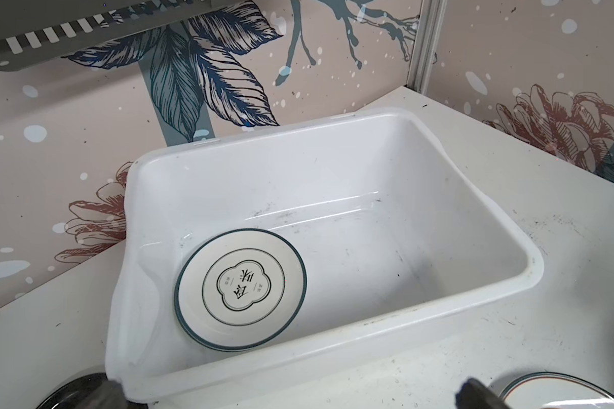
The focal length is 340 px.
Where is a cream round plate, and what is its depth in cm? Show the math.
Position in the image: (241, 284)
Endpoints: (196, 340), (283, 239)
Apparent size = √((283 − 196)² + (340 − 239)²) = 133 px
Actual size ≈ 17.7 cm
Depth = focal length × actual size / apparent size = 340 × 17.7 / 133 = 45.2 cm
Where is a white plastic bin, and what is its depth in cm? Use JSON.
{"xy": [410, 248], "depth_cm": 52.7}
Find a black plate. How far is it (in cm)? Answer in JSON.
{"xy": [66, 398], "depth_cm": 38.9}
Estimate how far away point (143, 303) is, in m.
0.361
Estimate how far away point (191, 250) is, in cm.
54.4
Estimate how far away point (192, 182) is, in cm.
50.8
